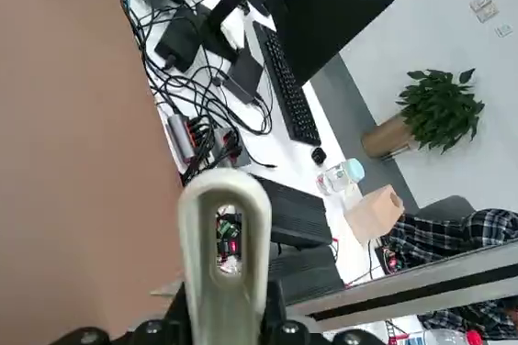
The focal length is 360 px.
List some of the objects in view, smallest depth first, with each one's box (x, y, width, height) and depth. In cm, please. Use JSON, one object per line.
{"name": "black power adapter", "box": [223, 46, 41, 58], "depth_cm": 91.5}
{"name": "clear plastic bottle", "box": [316, 158, 49, 37], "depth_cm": 95.8}
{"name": "tissue box", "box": [344, 185, 60, 61], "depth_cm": 97.0}
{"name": "black keyboard", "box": [253, 22, 68, 124], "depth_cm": 103.5}
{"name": "green potted plant", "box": [362, 69, 122, 88], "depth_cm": 283.3}

